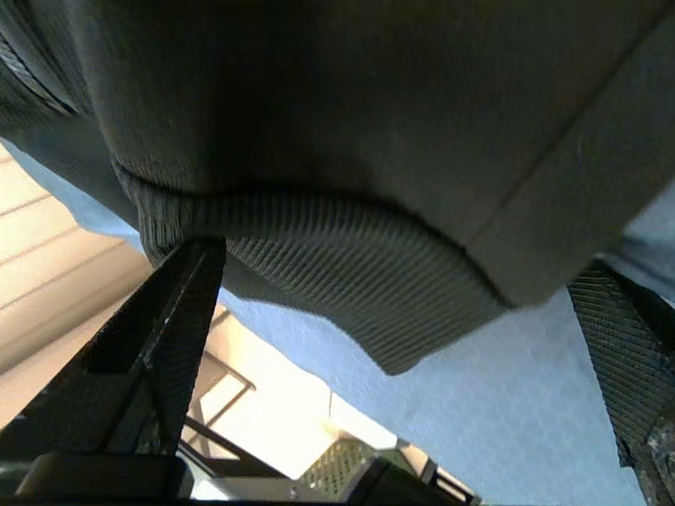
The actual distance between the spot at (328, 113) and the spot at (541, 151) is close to 1.7 inches.
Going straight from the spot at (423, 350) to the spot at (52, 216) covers 54.9 inches.
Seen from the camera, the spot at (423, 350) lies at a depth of 5.1 inches.
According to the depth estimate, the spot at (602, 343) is 3.6 inches from the camera.
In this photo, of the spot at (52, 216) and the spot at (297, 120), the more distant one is the spot at (52, 216).
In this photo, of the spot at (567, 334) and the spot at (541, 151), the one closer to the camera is the spot at (541, 151).
